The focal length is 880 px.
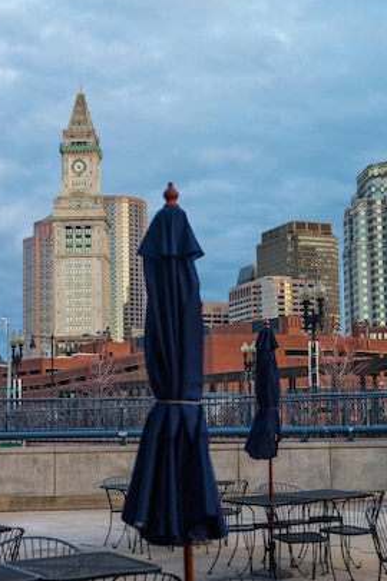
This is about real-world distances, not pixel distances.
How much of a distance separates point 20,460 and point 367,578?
9755 millimetres

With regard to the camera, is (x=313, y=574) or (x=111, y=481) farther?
(x=111, y=481)

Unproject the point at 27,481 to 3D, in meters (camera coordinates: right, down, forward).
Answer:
(-3.52, 4.07, 18.70)

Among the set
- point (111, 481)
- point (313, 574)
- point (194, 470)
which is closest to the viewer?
point (194, 470)

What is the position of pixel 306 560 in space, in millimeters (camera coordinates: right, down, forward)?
(1647, 3956, 12767)

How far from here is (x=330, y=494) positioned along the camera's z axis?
12.2 metres

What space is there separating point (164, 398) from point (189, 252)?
87 cm

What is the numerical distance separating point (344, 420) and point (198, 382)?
16.0 m

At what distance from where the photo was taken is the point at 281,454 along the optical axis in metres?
19.2

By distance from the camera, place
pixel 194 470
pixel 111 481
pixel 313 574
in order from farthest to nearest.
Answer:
pixel 111 481, pixel 313 574, pixel 194 470

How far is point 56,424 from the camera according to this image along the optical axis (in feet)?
71.7

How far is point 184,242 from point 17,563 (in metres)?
3.69

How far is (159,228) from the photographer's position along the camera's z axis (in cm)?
526

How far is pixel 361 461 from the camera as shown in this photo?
64.2 ft

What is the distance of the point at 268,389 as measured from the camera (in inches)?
481

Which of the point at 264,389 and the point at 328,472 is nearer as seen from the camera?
the point at 264,389

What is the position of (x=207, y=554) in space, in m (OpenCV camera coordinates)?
(0.21, 4.06, 13.40)

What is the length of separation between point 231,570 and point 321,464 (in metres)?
7.85

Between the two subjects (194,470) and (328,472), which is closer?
(194,470)

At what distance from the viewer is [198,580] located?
441 inches

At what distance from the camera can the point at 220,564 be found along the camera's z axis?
12390mm

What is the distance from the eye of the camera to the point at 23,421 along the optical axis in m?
22.1

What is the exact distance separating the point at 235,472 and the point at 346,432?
2.97 m
